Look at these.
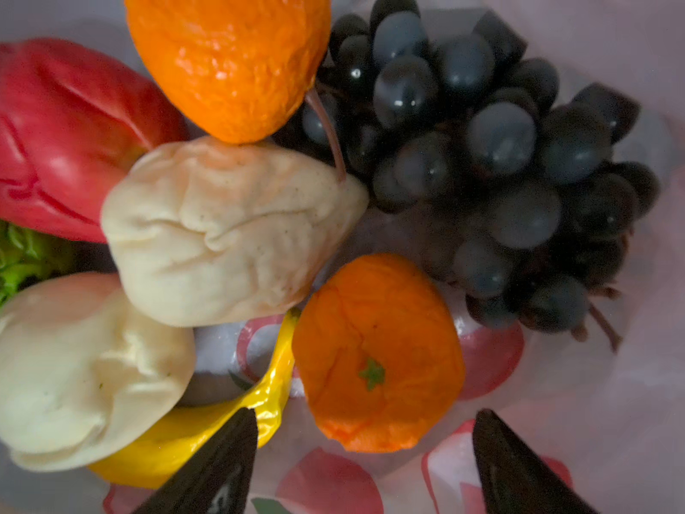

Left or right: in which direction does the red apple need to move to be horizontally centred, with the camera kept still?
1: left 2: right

2

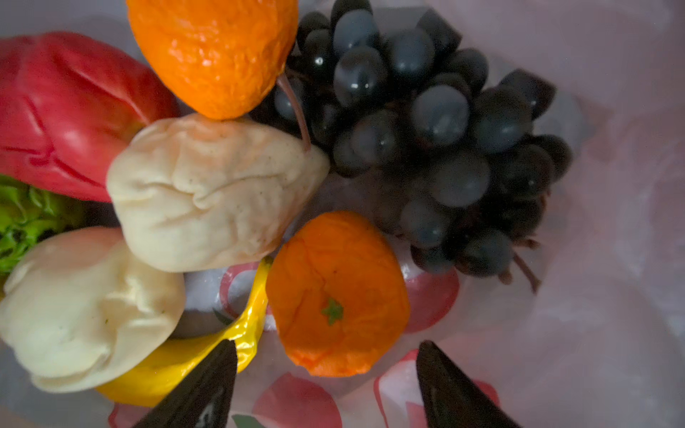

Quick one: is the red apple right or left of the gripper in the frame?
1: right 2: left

2

